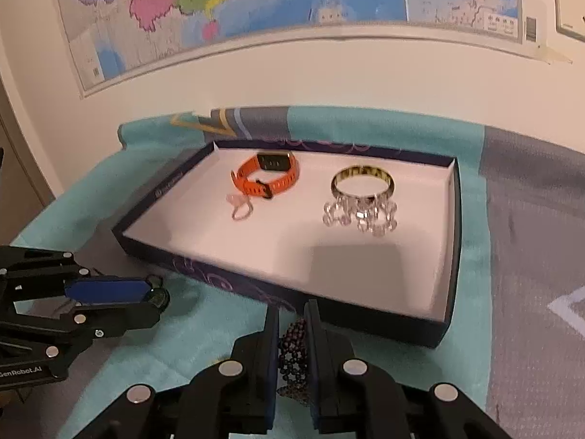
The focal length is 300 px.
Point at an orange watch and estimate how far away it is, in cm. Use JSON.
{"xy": [286, 163], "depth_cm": 31.6}
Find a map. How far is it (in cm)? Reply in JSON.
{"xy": [173, 4], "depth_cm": 33.1}
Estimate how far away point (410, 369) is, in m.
0.151
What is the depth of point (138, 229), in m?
0.284
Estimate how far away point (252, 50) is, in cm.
35.2
